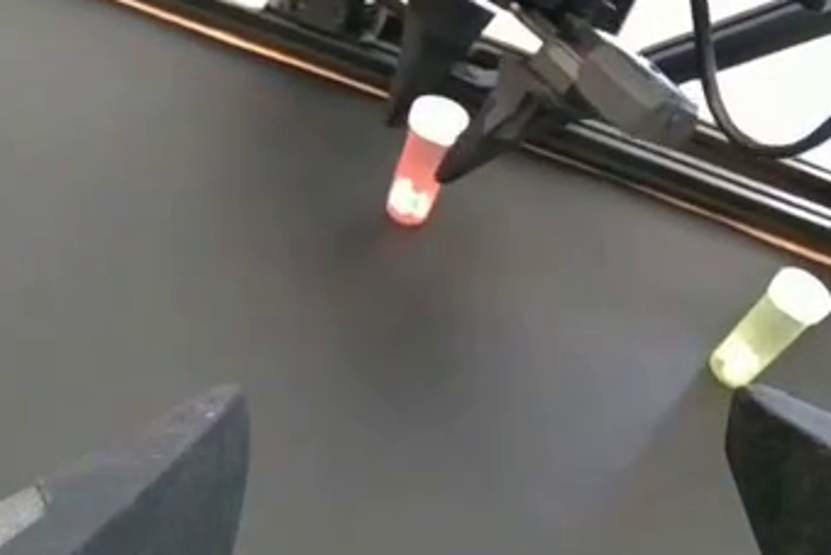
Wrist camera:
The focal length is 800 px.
[request] To crop this photo so the pink bottle at (406, 189) is cut out but the pale green bottle at (768, 326) stays in, which side should be trimmed: right or left? Format: JSON
[reply] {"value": "left"}
[request] If the camera swivels sideways, in which direction, right or left, does the pale green bottle at (768, 326) get centred before it is lost? Format: JSON
[reply] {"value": "right"}
